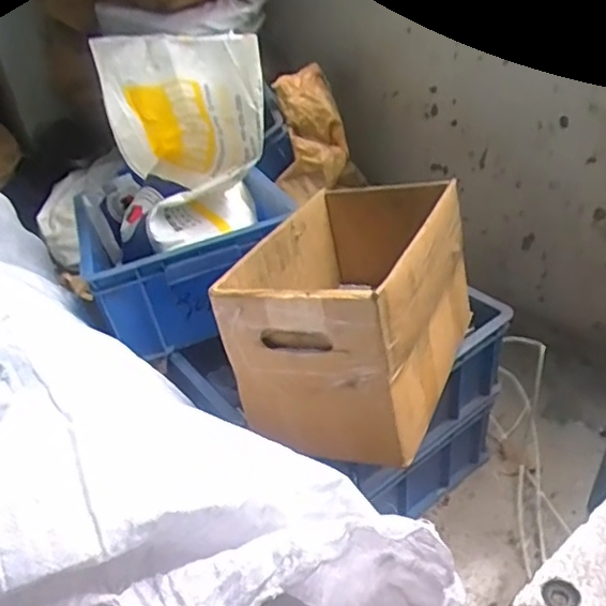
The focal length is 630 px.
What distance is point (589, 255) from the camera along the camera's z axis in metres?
1.127

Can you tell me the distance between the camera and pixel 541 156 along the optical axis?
111.5cm

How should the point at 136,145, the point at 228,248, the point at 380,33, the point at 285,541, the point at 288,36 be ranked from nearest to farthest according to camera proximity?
the point at 285,541
the point at 228,248
the point at 136,145
the point at 380,33
the point at 288,36

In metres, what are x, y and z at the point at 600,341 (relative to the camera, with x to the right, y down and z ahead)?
(0.555, 0.071, 1.174)

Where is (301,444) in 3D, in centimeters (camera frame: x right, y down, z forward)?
(-0.2, 15.8, 70.1)

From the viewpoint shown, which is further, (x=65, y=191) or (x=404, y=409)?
(x=65, y=191)

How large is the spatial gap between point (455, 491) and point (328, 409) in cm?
41.9

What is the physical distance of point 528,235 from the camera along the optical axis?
3.938 feet

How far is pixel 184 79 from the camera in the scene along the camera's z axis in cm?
82.7

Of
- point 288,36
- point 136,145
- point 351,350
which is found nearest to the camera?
point 351,350

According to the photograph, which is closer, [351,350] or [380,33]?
[351,350]

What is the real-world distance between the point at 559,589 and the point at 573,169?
33.25 inches

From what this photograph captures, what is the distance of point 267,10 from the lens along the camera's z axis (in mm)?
1361

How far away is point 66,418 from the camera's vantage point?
1.441 feet

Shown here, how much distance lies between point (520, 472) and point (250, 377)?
1.704ft

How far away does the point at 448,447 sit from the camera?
3.001 ft

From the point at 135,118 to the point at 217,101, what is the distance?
0.514 feet

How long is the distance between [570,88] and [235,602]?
941mm

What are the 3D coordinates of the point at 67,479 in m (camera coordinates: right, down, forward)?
(-0.150, 0.112, 0.401)

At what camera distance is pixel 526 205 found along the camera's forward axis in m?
1.181

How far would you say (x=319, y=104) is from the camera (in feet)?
3.881

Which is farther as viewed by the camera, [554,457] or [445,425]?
[554,457]

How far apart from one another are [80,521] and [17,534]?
0.036 meters
